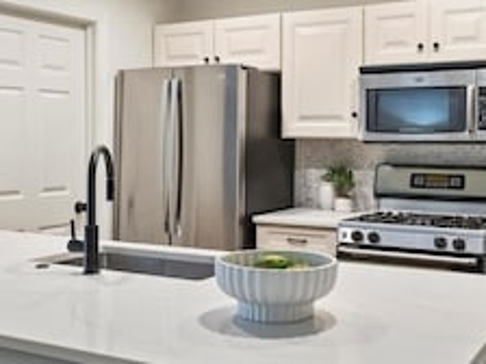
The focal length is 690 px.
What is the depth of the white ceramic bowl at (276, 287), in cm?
157.7
